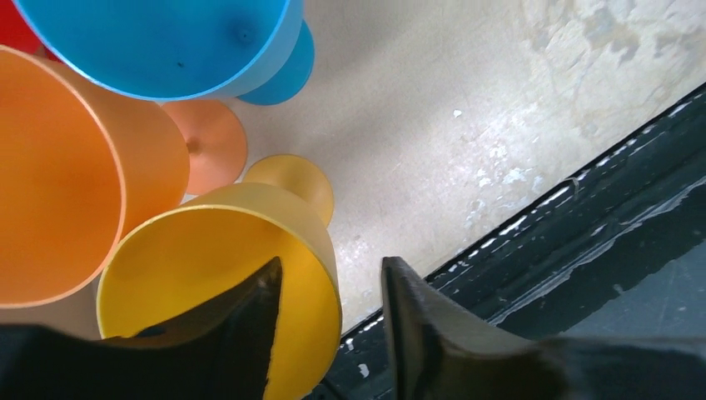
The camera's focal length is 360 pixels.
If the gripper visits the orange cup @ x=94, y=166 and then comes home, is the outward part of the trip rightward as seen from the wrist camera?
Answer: no
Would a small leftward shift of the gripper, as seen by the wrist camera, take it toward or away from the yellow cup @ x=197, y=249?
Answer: toward
